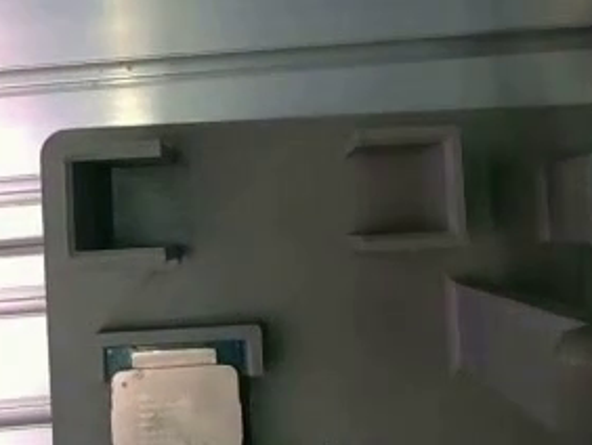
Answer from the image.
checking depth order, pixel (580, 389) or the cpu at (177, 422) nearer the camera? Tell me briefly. Pixel (580, 389) is the nearer one.
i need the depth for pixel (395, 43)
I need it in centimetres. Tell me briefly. Roughly 30.2 cm from the viewpoint.
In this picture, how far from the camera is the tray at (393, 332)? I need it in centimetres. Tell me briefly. I'd say 29.7 cm.
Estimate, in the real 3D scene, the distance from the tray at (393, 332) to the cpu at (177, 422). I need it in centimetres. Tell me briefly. I get 8.1 cm.
